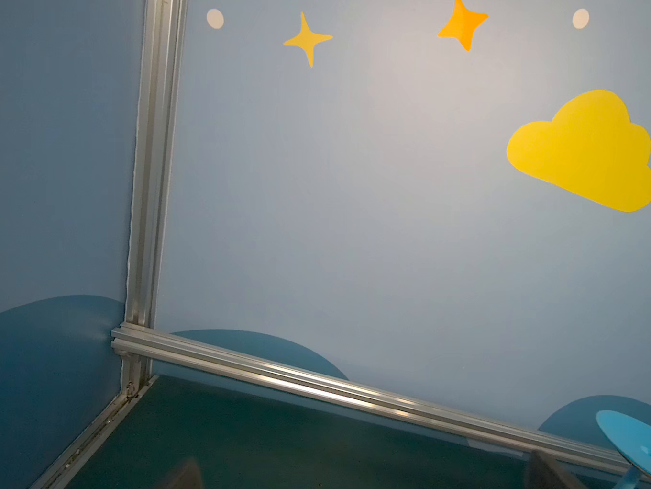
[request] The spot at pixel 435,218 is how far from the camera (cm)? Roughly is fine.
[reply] 48
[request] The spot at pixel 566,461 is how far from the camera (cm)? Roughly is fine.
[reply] 53
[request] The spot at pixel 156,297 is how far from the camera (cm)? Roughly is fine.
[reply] 54
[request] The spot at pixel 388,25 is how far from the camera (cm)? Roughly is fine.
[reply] 43
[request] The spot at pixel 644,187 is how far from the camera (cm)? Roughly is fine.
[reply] 45
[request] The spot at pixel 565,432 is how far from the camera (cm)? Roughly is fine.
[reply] 57
